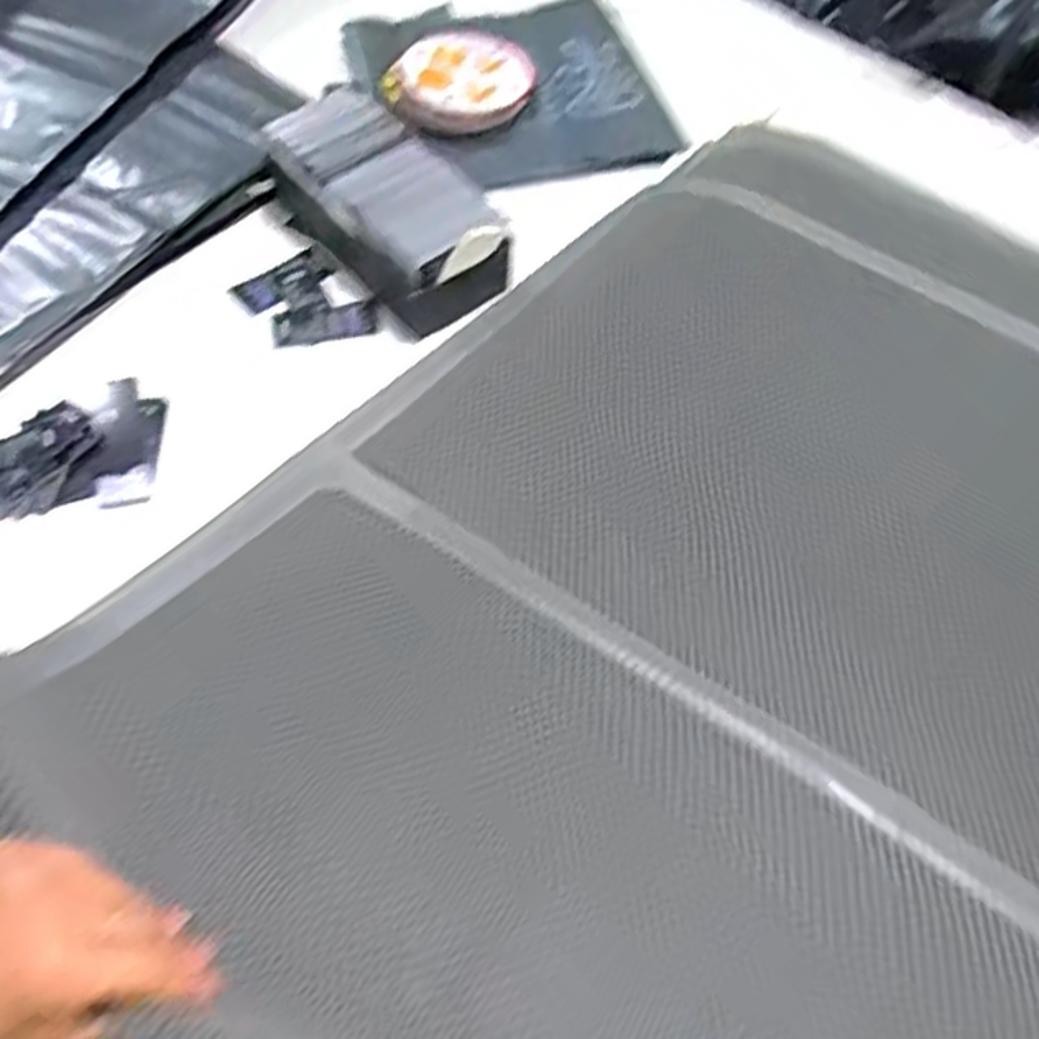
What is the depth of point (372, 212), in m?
0.834
